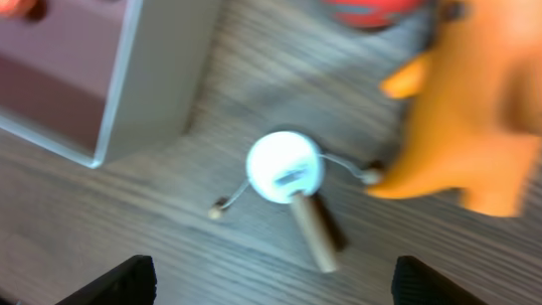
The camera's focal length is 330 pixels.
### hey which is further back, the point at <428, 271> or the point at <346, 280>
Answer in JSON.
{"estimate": "point at <346, 280>"}

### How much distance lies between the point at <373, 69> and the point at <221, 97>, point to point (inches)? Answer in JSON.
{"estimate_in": 4.1}

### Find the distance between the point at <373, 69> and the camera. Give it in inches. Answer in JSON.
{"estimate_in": 8.2}

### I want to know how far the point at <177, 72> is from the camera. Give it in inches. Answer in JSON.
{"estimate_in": 7.3}

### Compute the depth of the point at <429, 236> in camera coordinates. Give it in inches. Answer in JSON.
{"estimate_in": 8.7}

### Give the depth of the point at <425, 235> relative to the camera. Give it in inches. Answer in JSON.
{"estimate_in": 8.8}

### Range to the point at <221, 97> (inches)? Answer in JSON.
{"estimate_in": 9.2}

